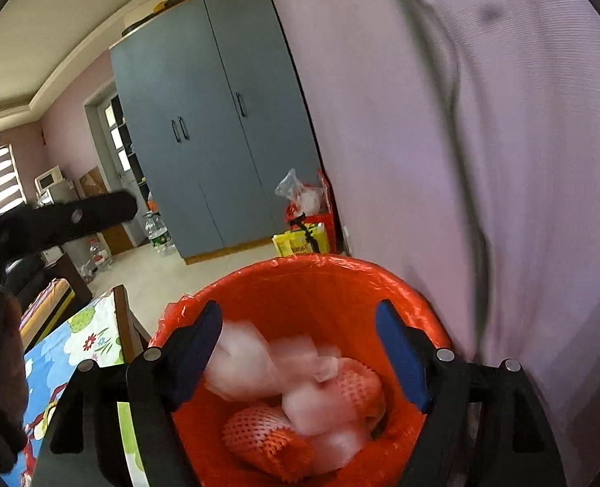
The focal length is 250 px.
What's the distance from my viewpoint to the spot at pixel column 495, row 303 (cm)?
9.2
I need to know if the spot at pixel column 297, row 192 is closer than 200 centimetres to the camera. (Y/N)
Y.
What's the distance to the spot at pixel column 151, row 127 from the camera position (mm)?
1343
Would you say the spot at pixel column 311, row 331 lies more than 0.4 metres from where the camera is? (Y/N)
N.
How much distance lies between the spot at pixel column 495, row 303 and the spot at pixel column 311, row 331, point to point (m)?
0.238
